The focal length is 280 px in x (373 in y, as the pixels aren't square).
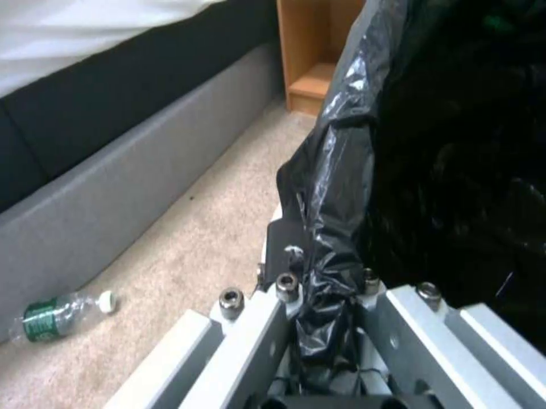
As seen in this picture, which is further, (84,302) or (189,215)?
(189,215)

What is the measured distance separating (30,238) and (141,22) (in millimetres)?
368

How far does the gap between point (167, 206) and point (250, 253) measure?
0.276m

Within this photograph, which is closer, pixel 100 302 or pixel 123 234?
pixel 100 302

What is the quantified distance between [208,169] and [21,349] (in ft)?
1.624

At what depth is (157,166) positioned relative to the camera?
65.4 centimetres

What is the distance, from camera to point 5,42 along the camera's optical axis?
412 mm

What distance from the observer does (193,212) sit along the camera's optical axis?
68.8cm

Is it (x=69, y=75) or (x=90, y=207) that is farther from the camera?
(x=90, y=207)

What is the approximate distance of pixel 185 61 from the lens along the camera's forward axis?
2.091 feet

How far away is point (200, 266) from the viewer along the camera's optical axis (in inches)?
22.54

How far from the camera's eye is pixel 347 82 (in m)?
0.110

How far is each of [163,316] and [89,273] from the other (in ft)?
0.709

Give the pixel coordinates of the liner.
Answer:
(323, 227)

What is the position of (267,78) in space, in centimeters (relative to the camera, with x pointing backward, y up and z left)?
(-91.8, 33.4, 1.5)

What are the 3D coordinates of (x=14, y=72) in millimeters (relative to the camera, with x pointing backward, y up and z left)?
(-425, 164, 404)

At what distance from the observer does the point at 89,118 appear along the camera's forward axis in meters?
0.523

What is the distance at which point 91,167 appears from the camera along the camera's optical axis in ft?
1.773
